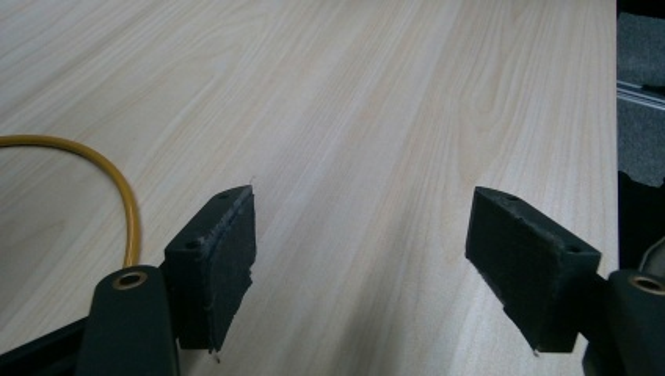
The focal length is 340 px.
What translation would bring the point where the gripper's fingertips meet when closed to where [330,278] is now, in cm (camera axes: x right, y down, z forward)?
(-1.1, 3.1, 3.1)

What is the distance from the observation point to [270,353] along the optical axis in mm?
129

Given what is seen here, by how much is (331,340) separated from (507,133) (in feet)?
0.47

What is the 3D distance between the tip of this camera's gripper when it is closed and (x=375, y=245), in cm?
4.4

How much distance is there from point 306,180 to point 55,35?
21.4 centimetres

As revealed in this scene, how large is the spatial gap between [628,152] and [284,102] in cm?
125.7

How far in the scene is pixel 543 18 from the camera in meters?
0.24

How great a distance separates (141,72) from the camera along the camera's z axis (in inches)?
8.34

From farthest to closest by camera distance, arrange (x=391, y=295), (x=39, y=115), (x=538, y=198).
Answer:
(x=39, y=115) > (x=538, y=198) > (x=391, y=295)

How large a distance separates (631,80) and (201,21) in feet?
5.01

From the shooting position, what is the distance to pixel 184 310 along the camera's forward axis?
71 millimetres

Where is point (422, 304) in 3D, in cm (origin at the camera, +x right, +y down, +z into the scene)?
(3.7, 4.8, 13.9)

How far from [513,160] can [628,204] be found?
0.686 feet

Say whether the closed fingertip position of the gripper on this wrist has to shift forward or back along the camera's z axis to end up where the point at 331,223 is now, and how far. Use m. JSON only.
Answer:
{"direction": "forward", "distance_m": 0.044}

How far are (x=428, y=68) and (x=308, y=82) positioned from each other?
0.252 feet

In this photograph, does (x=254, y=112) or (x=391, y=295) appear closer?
(x=391, y=295)

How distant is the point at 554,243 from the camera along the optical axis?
0.227 ft

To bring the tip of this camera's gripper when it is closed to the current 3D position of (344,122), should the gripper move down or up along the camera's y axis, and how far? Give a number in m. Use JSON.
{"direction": "up", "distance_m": 0.044}

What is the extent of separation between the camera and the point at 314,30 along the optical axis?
0.23 meters

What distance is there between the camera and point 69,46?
0.23 m

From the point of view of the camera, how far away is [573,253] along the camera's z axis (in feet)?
0.22

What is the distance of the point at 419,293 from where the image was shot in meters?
0.14

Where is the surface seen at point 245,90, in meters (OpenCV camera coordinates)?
(-0.052, -0.059, 0.203)

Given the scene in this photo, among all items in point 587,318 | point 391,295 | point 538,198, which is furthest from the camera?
point 538,198

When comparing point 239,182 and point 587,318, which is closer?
point 587,318

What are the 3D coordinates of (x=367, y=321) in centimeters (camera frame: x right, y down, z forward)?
(1.4, 5.3, 13.5)

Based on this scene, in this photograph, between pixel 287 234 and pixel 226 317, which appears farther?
pixel 287 234
